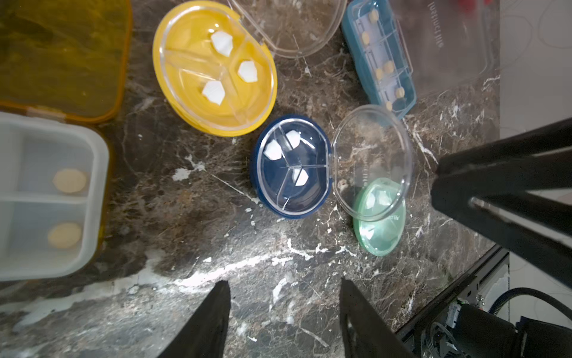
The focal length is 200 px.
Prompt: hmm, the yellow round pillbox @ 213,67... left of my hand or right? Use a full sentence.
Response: In the photo, the yellow round pillbox @ 213,67 is found to the left of the gripper.

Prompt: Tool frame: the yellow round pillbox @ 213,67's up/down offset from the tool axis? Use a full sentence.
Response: To line the gripper up with the yellow round pillbox @ 213,67 in its own frame, it must move 90 millimeters up.

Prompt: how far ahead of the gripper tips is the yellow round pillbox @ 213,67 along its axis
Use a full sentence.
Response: Looking down the gripper's axis, the fingertips are behind the yellow round pillbox @ 213,67 by 86 millimeters.

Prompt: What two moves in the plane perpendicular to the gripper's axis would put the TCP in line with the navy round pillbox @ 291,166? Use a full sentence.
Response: The alignment correction needed for the navy round pillbox @ 291,166 in the gripper's frame is 6 millimeters right and 24 millimeters up.

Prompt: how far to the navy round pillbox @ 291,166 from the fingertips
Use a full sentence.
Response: The straight-line distance between the gripper tips and the navy round pillbox @ 291,166 is 88 millimeters.

